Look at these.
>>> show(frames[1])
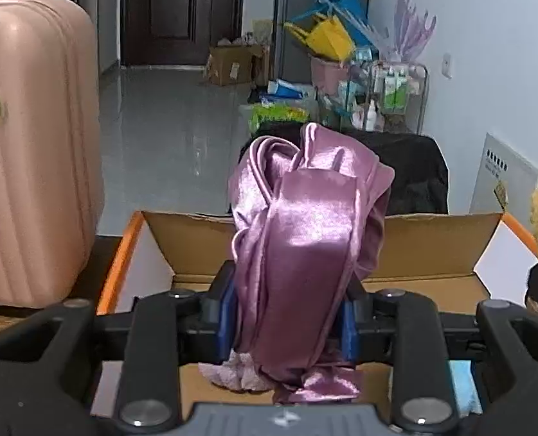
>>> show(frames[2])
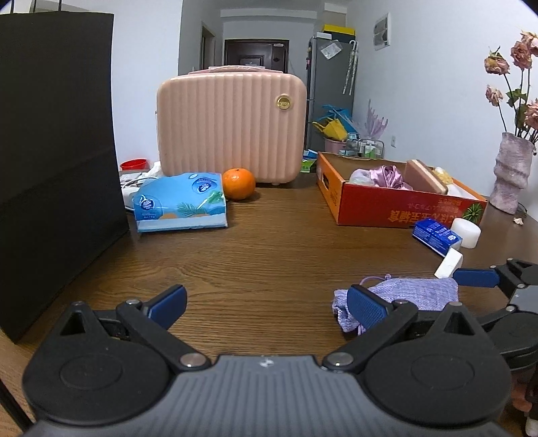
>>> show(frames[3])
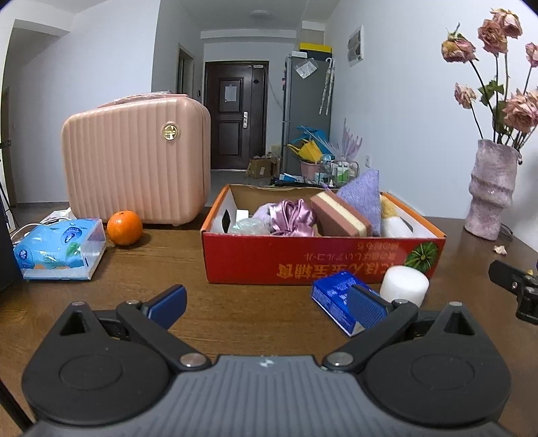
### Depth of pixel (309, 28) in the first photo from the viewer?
254 centimetres

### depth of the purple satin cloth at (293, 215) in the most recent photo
35 centimetres

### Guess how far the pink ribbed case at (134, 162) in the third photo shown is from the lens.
39 centimetres

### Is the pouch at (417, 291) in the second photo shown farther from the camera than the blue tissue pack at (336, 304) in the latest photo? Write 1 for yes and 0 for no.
0

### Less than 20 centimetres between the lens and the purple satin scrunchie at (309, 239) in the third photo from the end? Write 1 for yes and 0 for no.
1

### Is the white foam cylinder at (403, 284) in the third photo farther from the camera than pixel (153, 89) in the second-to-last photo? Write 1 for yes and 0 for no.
0

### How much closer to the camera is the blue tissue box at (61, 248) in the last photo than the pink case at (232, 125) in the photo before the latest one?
20 centimetres

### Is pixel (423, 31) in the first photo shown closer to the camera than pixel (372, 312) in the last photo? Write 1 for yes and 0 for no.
0

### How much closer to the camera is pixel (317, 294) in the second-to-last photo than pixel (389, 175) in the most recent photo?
119 centimetres

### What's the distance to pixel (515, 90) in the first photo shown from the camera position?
121 centimetres

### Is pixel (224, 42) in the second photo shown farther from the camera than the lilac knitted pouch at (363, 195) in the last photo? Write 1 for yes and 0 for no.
1

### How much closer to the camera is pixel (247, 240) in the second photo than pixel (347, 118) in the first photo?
185 centimetres

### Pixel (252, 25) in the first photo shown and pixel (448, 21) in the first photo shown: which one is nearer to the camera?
pixel (448, 21) in the first photo shown

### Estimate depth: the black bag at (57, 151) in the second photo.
19 centimetres

